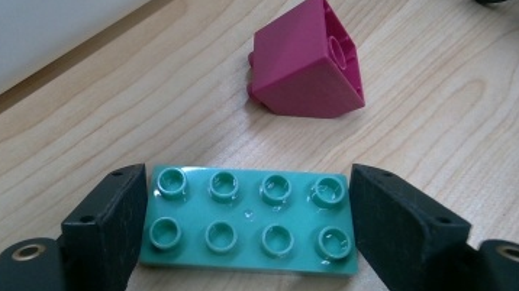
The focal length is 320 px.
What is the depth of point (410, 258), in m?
0.067
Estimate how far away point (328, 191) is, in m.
0.092
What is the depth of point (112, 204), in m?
0.070
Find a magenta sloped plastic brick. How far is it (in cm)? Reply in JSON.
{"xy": [302, 58], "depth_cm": 10.2}
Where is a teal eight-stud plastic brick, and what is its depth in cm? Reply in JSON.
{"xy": [257, 220], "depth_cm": 8.7}
